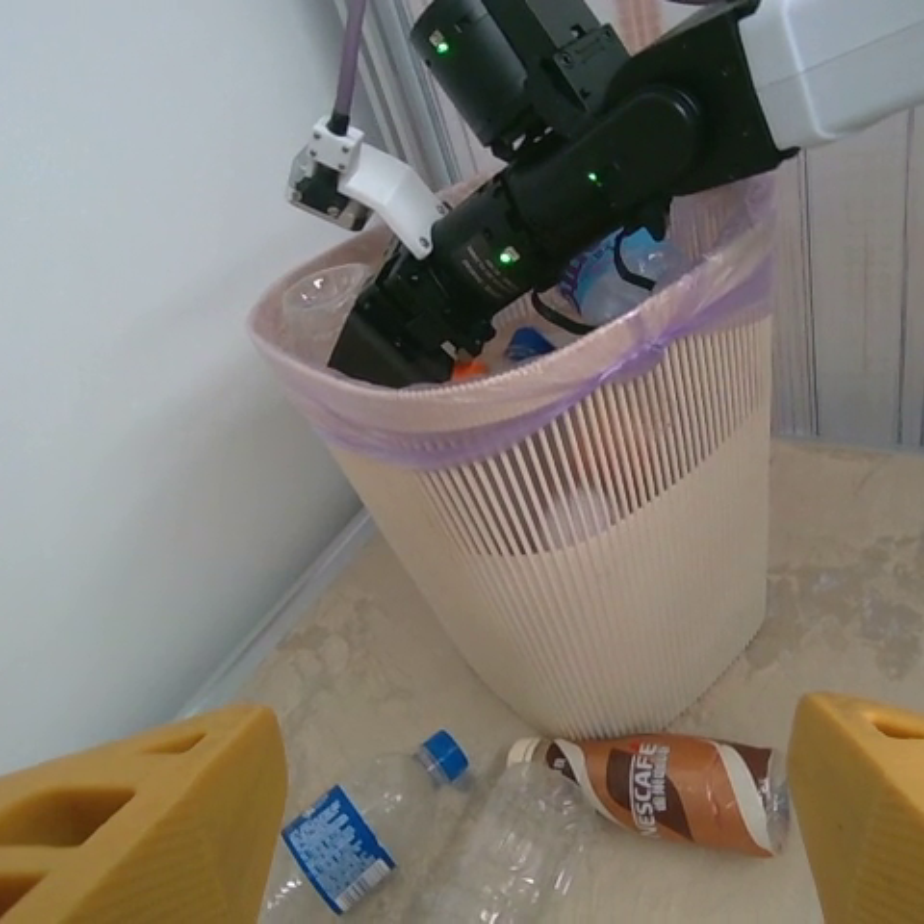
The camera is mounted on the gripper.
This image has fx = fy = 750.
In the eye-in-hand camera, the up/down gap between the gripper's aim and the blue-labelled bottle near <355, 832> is twelve inches down.
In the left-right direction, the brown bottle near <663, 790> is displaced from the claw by three inches right.
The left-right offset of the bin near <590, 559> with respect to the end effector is one inch right.
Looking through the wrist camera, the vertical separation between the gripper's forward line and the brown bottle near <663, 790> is ten inches down.
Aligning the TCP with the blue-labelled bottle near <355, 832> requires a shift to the left.
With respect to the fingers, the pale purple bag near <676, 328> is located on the right.
